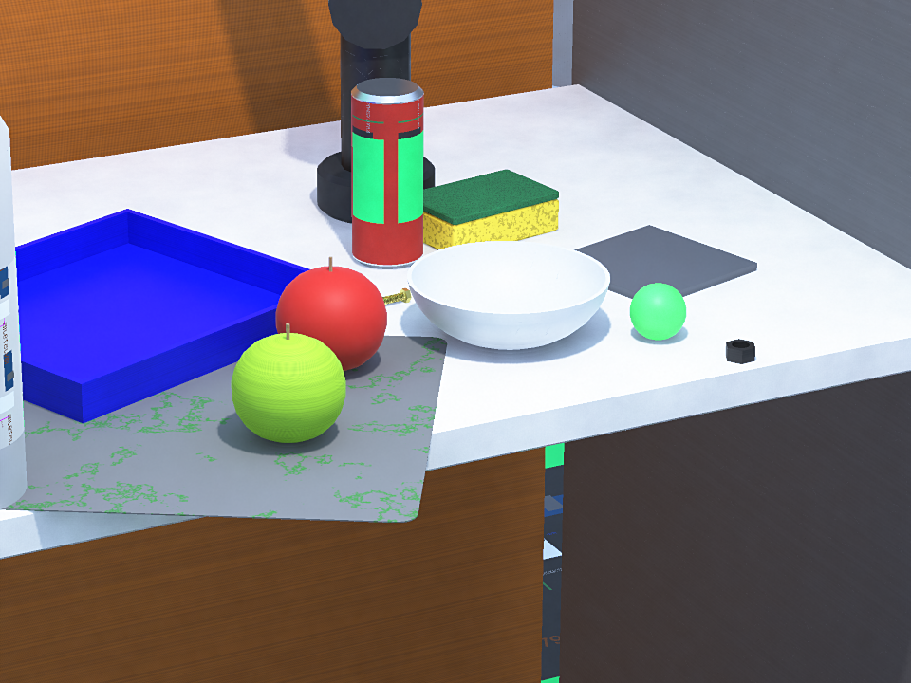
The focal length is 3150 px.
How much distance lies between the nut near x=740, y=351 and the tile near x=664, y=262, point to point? 0.18m
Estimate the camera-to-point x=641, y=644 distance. 2.82m
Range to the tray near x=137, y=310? 2.24m
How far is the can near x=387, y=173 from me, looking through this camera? 2.30m
